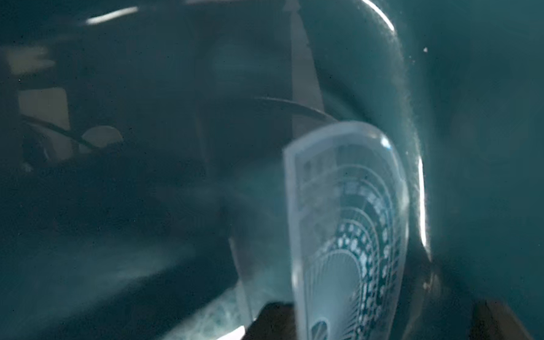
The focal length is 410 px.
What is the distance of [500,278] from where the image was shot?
12.2 centimetres

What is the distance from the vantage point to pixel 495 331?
0.265 feet

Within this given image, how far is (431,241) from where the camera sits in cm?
14.3

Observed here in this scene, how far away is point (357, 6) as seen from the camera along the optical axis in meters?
0.105

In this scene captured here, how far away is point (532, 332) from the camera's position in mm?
113

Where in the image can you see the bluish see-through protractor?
(347, 269)
